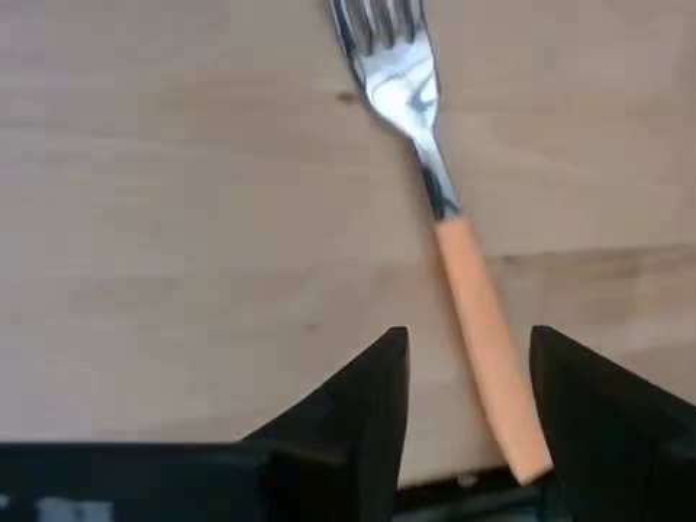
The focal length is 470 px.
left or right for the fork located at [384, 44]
left
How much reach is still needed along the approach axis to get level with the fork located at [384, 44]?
48 millimetres
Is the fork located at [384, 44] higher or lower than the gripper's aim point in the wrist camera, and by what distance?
69 millimetres up
